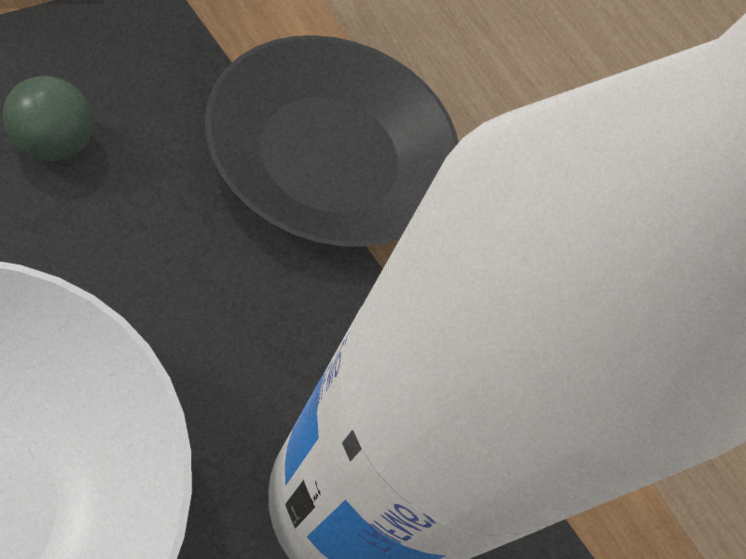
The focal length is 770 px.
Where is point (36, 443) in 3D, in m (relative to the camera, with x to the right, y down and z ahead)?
(-0.147, 0.071, 0.336)

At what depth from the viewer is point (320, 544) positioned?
0.295 metres

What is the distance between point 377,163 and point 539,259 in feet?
1.072

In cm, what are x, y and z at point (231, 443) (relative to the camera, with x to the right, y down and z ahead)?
(-6.6, 7.7, 36.2)

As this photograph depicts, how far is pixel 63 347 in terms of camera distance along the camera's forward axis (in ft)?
1.096

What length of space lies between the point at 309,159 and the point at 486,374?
12.44 inches

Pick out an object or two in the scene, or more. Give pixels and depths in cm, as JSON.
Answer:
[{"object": "ball", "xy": [48, 118], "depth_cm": 37.3}]

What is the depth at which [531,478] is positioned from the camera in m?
0.165

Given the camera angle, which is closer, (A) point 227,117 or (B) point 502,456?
(B) point 502,456

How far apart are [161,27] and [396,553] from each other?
35.1cm

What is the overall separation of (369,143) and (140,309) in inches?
6.66

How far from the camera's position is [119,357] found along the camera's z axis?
1.067 ft

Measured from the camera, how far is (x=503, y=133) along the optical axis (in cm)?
15.7

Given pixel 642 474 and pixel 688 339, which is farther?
pixel 642 474

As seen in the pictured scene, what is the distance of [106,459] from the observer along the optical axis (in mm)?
331

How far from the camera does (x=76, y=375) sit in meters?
0.336

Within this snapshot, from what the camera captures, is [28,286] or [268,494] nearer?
[28,286]

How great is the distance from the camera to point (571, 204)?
0.437 feet
